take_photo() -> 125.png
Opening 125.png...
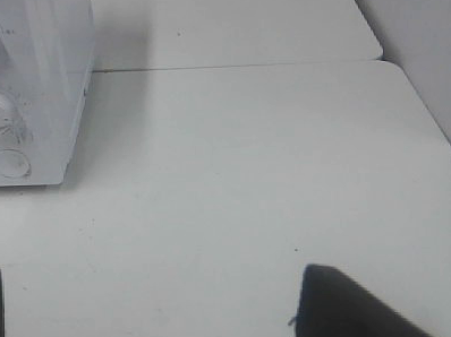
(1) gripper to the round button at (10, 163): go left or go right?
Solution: Left
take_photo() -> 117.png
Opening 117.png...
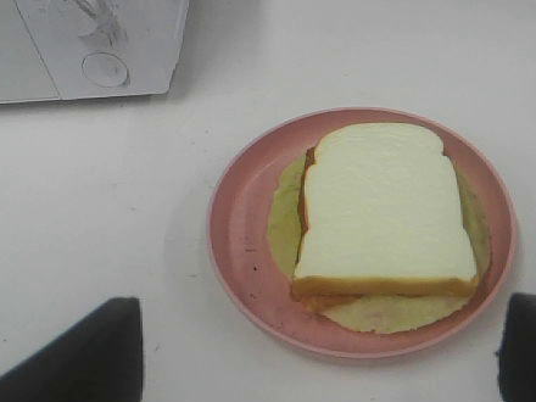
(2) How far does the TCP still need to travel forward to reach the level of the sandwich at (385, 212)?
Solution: 255mm
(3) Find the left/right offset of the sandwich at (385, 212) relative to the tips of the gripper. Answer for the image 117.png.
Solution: Right by 46mm
